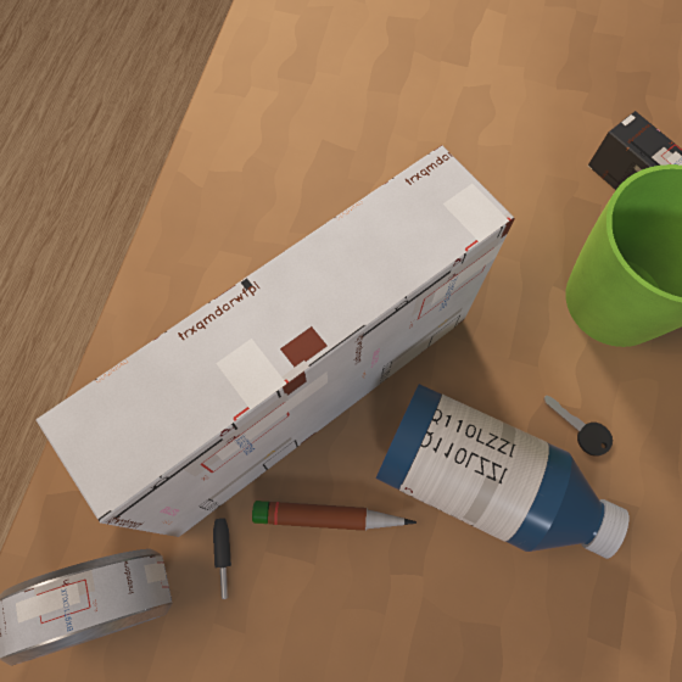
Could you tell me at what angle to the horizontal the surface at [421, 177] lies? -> roughly 0 degrees
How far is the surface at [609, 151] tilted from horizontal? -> roughly 90 degrees
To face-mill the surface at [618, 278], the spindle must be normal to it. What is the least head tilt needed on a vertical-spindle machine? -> roughly 87 degrees
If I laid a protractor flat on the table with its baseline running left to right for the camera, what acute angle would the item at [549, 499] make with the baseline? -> roughly 26 degrees
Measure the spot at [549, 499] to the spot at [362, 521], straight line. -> roughly 0.11 m
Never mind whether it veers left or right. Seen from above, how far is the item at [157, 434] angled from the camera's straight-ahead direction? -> roughly 52 degrees
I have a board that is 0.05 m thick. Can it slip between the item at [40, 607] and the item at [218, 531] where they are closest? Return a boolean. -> false
